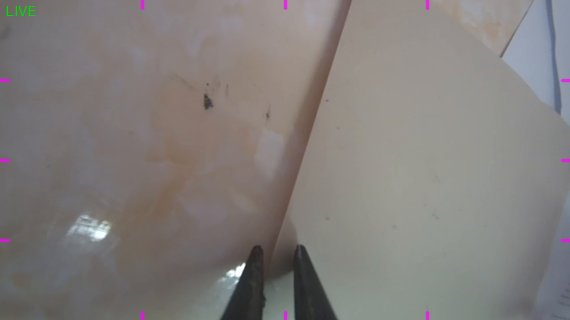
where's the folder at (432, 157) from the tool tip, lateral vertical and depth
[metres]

right by 0.087, up by 0.020, forward by 0.043

